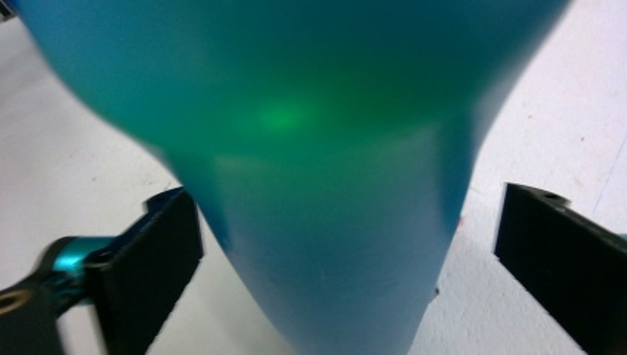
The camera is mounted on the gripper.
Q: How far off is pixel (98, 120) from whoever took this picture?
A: 280mm
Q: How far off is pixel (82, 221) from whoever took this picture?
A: 213mm
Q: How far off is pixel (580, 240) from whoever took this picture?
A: 69mm
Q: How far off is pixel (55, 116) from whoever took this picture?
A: 293mm
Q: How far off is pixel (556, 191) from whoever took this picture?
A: 179mm
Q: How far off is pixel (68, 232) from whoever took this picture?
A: 208mm
